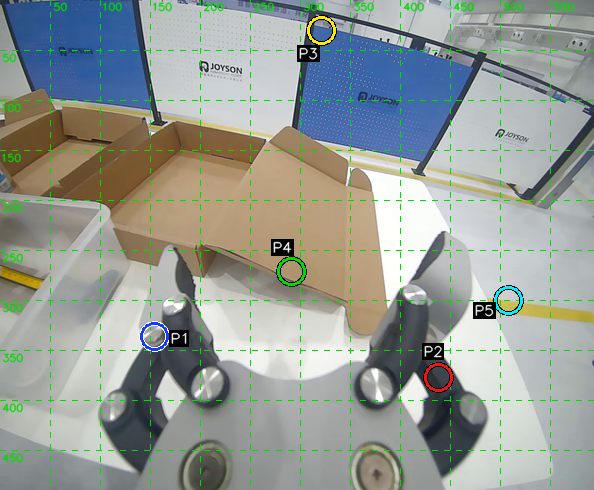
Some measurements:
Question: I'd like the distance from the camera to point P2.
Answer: Approx. 73 mm

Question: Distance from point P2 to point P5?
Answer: Approx. 1853 mm

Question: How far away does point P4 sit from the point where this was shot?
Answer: Approx. 281 mm

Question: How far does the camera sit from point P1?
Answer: Approx. 76 mm

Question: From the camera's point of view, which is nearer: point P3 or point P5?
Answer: Point P5

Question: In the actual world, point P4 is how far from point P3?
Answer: Approx. 2280 mm

